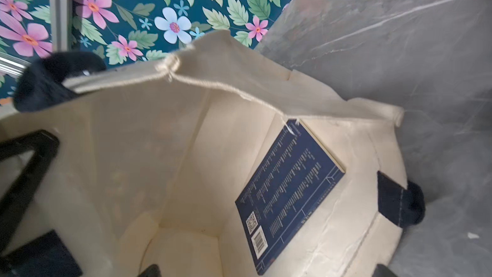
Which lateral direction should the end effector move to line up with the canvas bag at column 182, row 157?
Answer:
left
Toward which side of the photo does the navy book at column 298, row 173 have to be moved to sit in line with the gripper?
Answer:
left
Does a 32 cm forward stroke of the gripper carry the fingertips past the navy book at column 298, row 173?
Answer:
yes
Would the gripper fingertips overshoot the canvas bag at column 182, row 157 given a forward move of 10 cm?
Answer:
no
